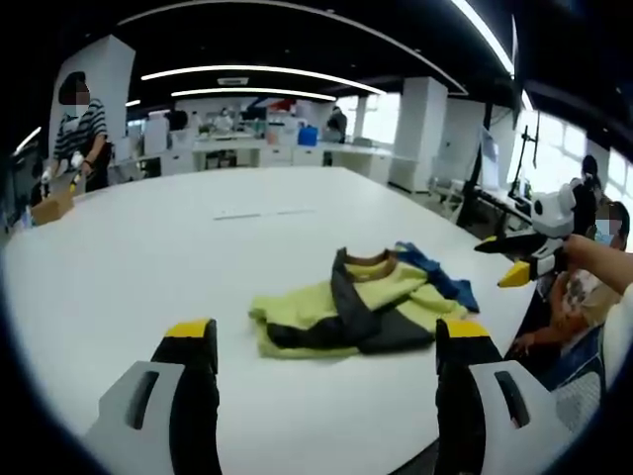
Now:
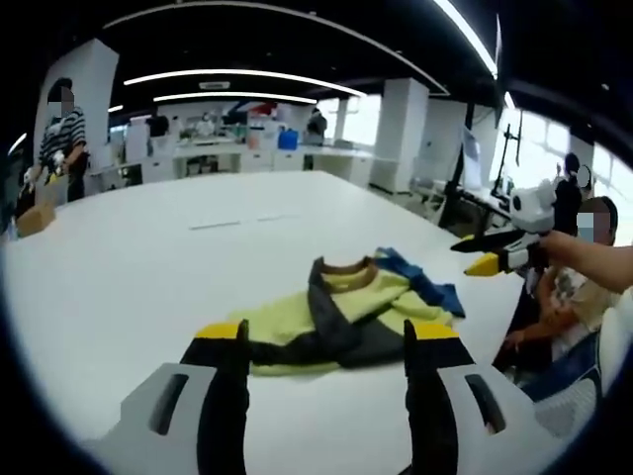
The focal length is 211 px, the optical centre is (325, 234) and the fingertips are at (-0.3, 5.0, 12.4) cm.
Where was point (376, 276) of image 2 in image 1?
[395, 268]
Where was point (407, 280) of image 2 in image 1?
[425, 273]
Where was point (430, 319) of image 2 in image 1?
[446, 311]
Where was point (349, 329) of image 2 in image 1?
[369, 317]
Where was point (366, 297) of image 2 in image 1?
[386, 287]
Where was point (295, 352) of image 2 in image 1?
[317, 336]
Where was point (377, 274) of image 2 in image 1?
[396, 266]
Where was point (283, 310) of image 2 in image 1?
[306, 295]
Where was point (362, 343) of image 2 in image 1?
[381, 331]
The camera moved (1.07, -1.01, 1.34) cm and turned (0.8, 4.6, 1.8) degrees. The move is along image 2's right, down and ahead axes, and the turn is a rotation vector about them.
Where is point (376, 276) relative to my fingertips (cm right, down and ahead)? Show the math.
Match in image 1: (395, 268)
Lens distortion: small
Without the rotation = (395, 268) rotated by (-0.8, -4.6, -1.8) degrees = (378, 268)
Shift in y = 268 - 276 = -8 px, too small to triangulate
Estimated depth ≈ 33.8 cm
Right of the camera ≈ 8.5 cm
Down from the camera ≈ 7.1 cm
Offset = (right, down, depth) - fingertips = (8.5, 7.1, 33.8) - (-0.3, 5.0, 12.4) = (8.8, 2.1, 21.4) cm
Between the fingers? no
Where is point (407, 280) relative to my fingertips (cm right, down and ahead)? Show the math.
Match in image 1: (425, 273)
Lens distortion: small
Without the rotation = (425, 273) rotated by (-0.8, -4.6, -1.8) degrees = (406, 272)
Shift in y = 272 - 280 = -8 px, too small to triangulate
Estimated depth ≈ 33.2 cm
Right of the camera ≈ 14.1 cm
Down from the camera ≈ 7.9 cm
Offset = (right, down, depth) - fingertips = (14.1, 7.9, 33.2) - (-0.3, 5.0, 12.4) = (14.4, 2.9, 20.8) cm
Between the fingers? no
